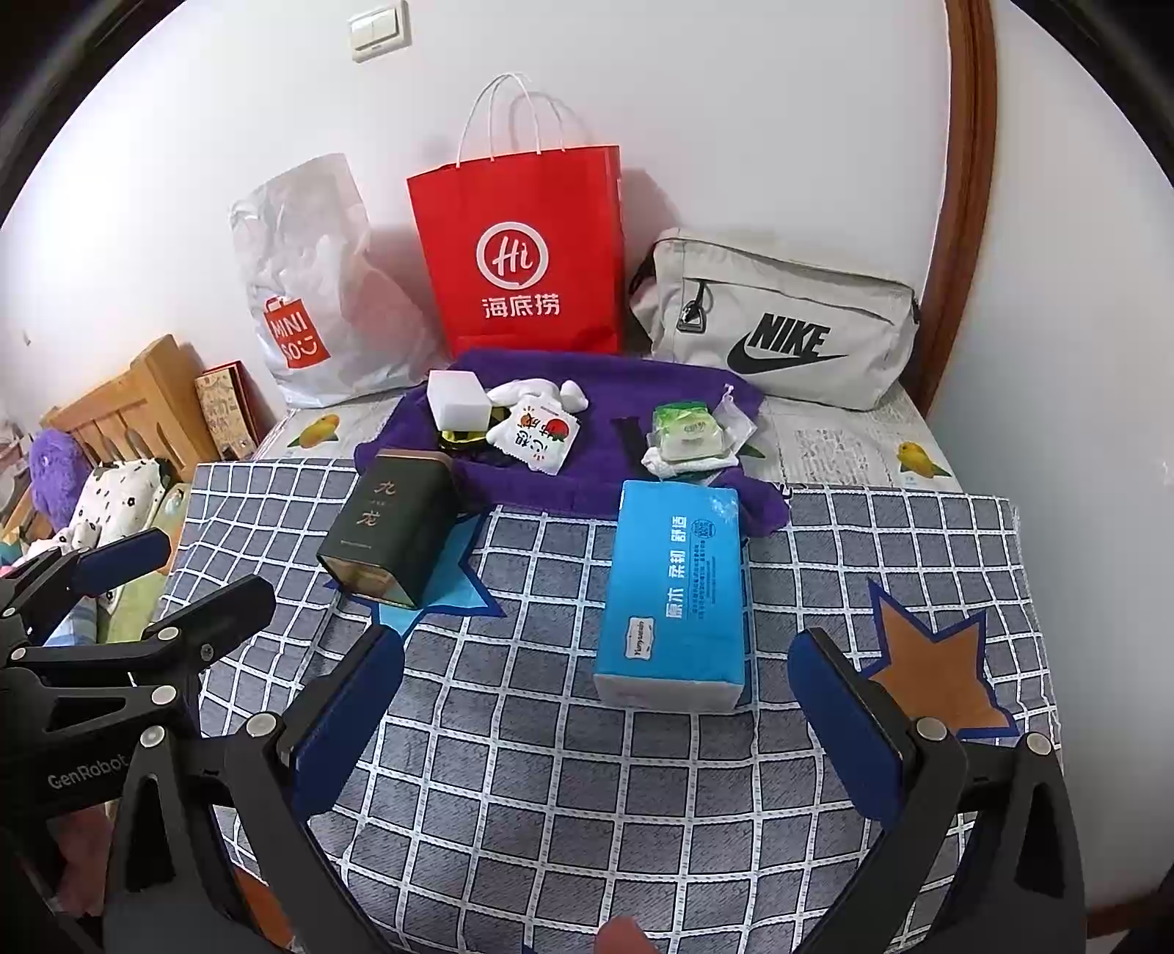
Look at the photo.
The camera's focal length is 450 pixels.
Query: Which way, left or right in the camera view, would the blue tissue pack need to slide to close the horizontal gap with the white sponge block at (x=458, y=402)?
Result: Left.
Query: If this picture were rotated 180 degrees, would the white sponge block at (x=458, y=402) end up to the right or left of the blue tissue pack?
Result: Right.
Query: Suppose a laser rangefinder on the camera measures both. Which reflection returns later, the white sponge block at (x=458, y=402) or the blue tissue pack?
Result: The white sponge block.
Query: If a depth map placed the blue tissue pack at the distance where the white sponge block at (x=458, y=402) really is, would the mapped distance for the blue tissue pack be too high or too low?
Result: Too high.
